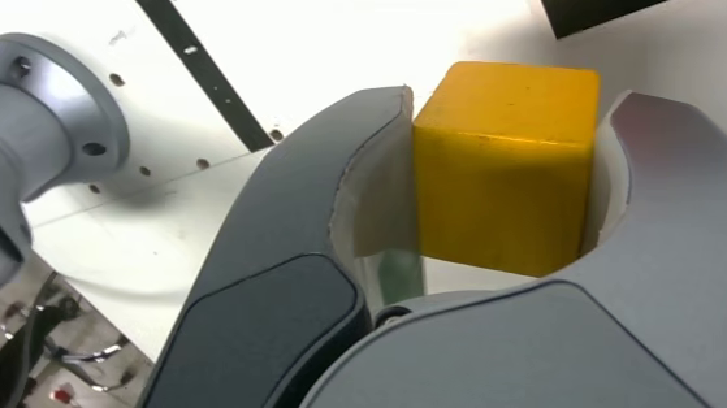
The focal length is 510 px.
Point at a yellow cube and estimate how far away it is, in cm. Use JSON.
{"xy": [503, 131], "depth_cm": 10.4}
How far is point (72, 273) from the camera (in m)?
0.446
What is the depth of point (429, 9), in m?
0.229
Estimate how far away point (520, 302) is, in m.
0.061
